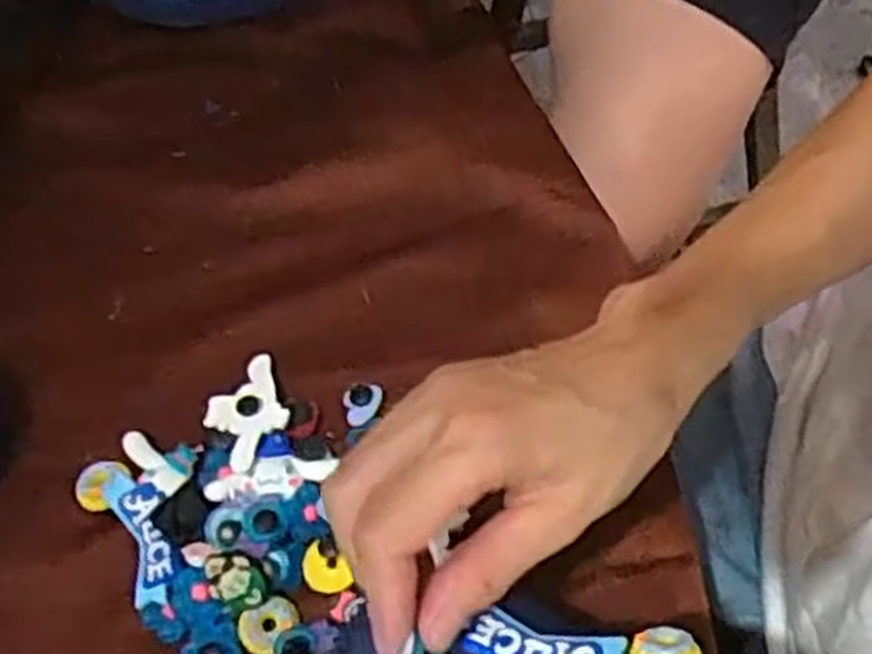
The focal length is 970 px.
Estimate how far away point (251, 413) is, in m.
0.440
